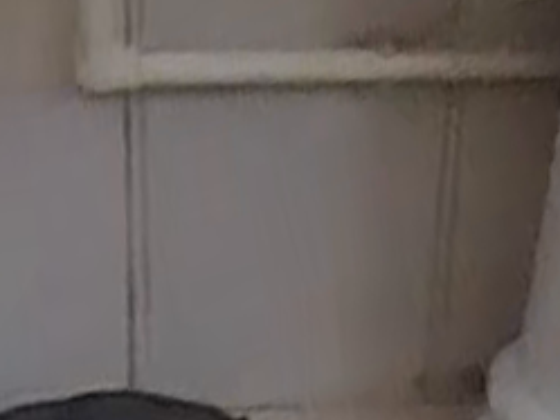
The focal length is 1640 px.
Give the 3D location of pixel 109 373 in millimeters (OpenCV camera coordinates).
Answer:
(-154, 149, 1516)

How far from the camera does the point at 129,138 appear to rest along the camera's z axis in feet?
4.140

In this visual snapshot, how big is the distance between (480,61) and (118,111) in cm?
28.0

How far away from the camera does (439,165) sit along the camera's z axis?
1.344 meters

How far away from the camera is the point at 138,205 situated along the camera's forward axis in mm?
1350

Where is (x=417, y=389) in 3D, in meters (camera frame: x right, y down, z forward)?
(0.119, 0.156, 1.426)

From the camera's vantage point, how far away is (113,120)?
4.045ft

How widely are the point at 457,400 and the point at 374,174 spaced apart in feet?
0.690

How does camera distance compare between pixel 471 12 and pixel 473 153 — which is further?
pixel 473 153

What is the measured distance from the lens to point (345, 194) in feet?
4.505

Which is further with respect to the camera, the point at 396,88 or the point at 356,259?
the point at 356,259

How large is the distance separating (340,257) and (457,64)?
24.9 centimetres

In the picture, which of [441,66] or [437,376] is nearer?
[441,66]

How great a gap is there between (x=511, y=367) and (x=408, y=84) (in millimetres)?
232

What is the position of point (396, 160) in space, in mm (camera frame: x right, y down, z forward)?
(96, -40, 1341)

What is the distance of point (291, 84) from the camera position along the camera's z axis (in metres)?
1.242

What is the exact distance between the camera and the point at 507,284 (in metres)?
1.466

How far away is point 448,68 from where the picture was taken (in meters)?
1.261

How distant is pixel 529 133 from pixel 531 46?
98 millimetres

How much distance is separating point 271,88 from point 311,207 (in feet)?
0.555

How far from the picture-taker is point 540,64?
1287mm
